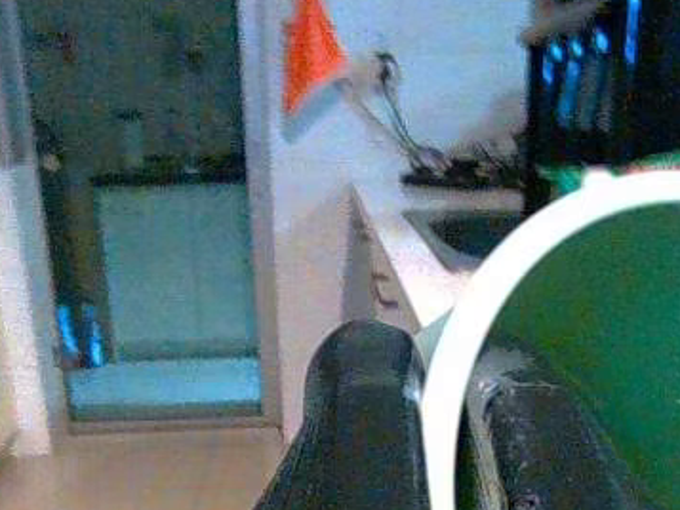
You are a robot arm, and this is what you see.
- How far away from the viewer does pixel <557, 18> sit?
- ~0.741 m
- What depth would a depth sensor at the camera report for pixel <425, 440>?
- ~0.075 m
- What depth does the camera see pixel <524, 259> at?
- ~0.083 m
- Camera distance of pixel <486, 271>?
- ~0.083 m
- Work out how far pixel <393, 455> is from the camera's viewpoint.
- ~0.065 m
- Quick one: depth of pixel <661, 235>?
- ~0.092 m
- Tell me the distance from the viewpoint to pixel <530, 375>.
- ~0.076 m
